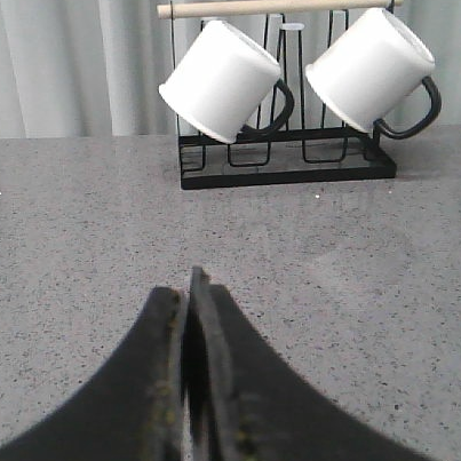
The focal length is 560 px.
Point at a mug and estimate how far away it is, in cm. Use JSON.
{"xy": [221, 80], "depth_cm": 51.5}
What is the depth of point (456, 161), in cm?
62.3
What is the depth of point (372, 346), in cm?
36.4
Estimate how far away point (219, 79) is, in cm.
51.5
